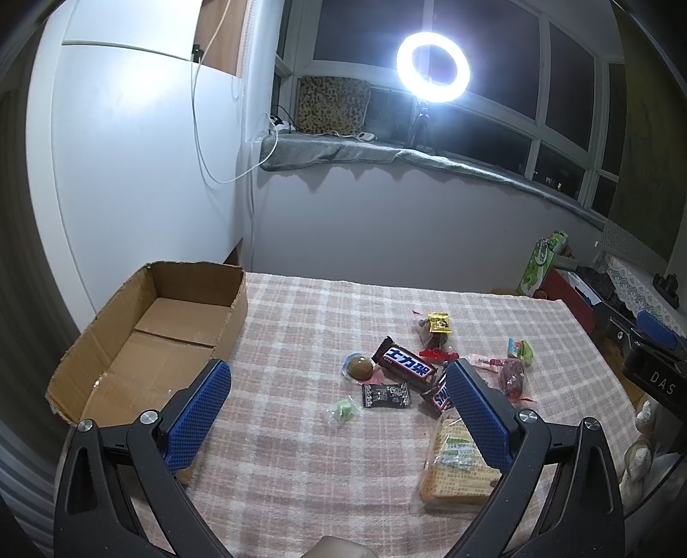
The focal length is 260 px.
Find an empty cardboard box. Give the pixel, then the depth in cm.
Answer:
(163, 335), 27.6 cm

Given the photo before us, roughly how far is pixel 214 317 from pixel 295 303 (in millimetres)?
117

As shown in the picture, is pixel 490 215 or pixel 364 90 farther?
pixel 364 90

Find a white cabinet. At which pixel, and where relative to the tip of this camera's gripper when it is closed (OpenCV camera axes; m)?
[128,171], offset (-0.290, -0.192, 0.123)

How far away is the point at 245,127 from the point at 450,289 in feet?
2.93

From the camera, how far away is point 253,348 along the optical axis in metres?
0.30

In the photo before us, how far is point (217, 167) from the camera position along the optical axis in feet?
1.80

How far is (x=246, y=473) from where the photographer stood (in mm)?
171

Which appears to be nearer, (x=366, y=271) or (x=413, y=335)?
(x=413, y=335)

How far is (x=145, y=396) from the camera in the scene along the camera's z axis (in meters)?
0.20

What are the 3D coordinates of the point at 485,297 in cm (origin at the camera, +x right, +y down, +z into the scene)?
(27.4, 2.3, 43.6)

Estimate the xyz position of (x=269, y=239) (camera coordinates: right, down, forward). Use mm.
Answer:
(-228, -149, 841)

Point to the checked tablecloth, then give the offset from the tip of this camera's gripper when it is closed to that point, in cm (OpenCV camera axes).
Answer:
(300,326), offset (-4.9, 1.8, 20.5)

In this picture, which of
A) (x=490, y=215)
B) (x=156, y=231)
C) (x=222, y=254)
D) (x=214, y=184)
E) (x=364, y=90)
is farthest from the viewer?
(x=364, y=90)

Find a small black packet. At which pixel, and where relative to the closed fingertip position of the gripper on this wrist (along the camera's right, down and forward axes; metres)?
(386, 394), offset (0.050, 0.079, 0.123)

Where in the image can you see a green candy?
(343, 409)

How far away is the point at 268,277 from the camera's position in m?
0.42

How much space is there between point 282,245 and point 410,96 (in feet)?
3.62

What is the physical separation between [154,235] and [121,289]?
0.14 metres

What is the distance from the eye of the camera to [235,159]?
65.5 cm

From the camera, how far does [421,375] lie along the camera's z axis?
0.859 feet

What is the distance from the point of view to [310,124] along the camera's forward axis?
1169mm
